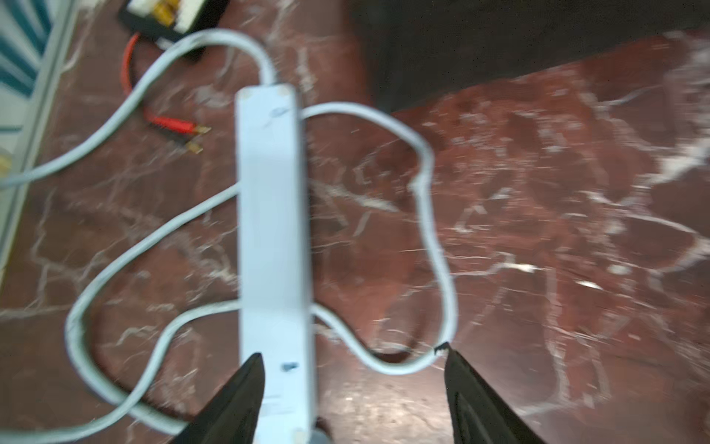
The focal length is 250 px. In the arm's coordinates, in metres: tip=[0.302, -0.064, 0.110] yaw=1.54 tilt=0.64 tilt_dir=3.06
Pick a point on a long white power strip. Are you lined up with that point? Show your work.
Long white power strip: pixel (279, 309)
Spot straight below the gripper: (349, 312)
Gap right in the picture ≈ -0.047 m
Gap up in the picture ≈ 0.008 m
Picture right, in the arm's axes = (cos(yaw), sin(yaw)) = (cos(1.54), sin(1.54)) = (0.031, 1.000)
Picture up, in the arm's axes = (-sin(yaw), cos(yaw)) = (-1.000, 0.031)
Move = gap right × picture right + gap up × picture up = -0.047 × (0.031, 1.000) + 0.008 × (-1.000, 0.031) = (-0.009, -0.047) m
Target = tip + move = (0.302, -0.064) + (-0.009, -0.047) = (0.293, -0.111) m
Length of the move = √((-0.009)² + (-0.047)²) = 0.048 m
Lined up (within 0.02 m)? 0.048 ≥ 0.02, so no
